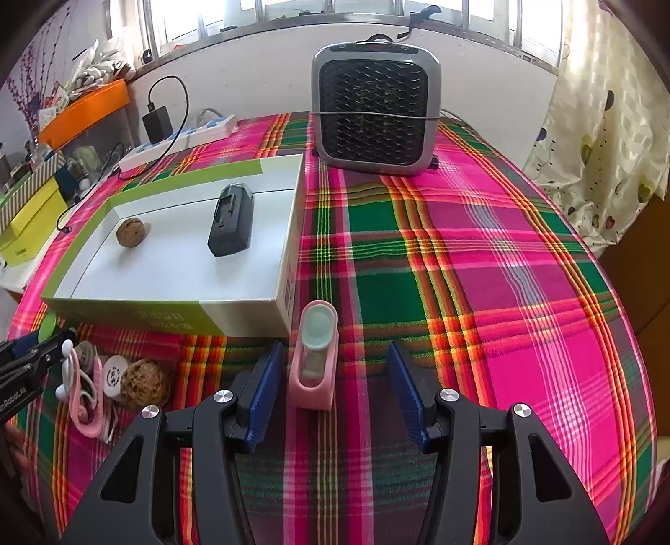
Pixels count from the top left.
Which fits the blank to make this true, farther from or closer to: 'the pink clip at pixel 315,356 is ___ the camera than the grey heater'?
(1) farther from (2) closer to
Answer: 2
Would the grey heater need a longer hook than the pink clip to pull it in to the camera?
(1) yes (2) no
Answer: 1
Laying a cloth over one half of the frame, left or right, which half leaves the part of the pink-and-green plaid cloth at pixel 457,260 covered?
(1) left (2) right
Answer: 2
